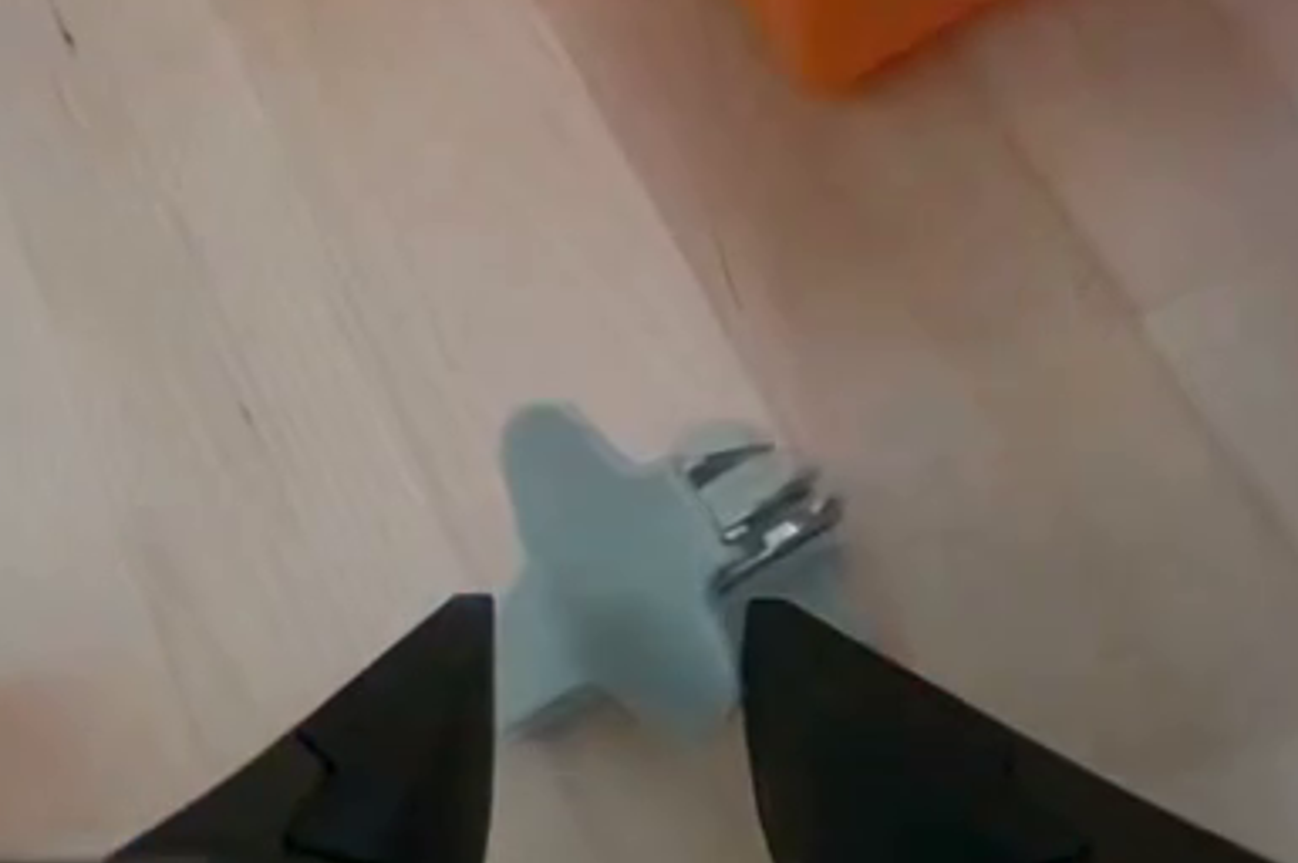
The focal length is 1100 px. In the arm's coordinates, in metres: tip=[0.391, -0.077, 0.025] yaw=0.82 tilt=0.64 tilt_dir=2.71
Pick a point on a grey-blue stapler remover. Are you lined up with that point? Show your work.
Grey-blue stapler remover: pixel (615, 574)
Spot straight below the gripper: (667, 671)
Offset right in the image ≈ -0.006 m
Offset up in the image ≈ 0.012 m
Image right, in the arm's axes = (cos(yaw), sin(yaw)) = (cos(0.82), sin(0.82)) = (0.682, 0.731)
Image up, in the arm's axes = (-sin(yaw), cos(yaw)) = (-0.731, 0.682)
Move = offset right · image right + offset up · image up = -0.006 · (0.682, 0.731) + 0.012 · (-0.731, 0.682) = (-0.013, 0.004) m
New position = tip + move = (0.391, -0.077) + (-0.013, 0.004) = (0.378, -0.073) m
Distance to move = √((-0.013)² + 0.004²) = 0.014 m
Lined up (within 0.02 m)? 0.014 < 0.02, so yes
